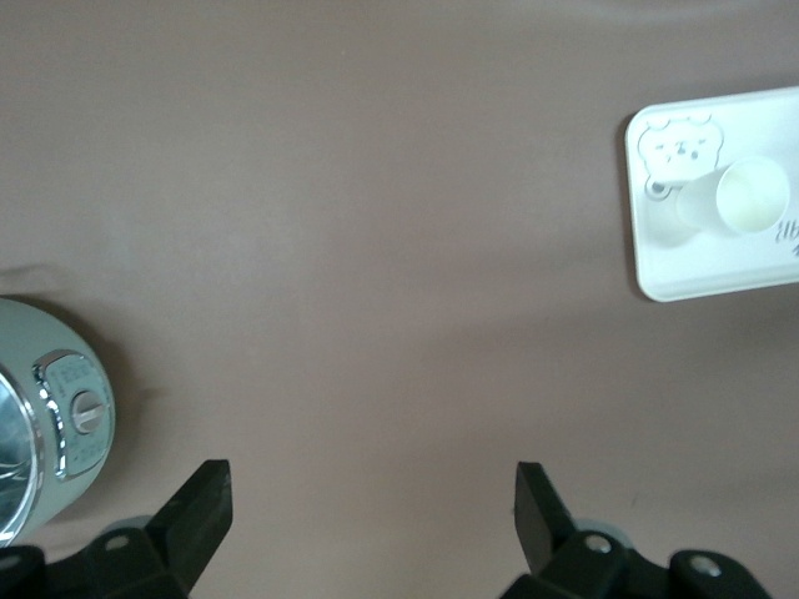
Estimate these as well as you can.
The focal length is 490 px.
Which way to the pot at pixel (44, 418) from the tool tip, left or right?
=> Left
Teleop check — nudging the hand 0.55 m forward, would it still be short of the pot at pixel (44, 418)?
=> Nope
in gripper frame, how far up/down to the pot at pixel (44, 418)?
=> Down 0.059 m
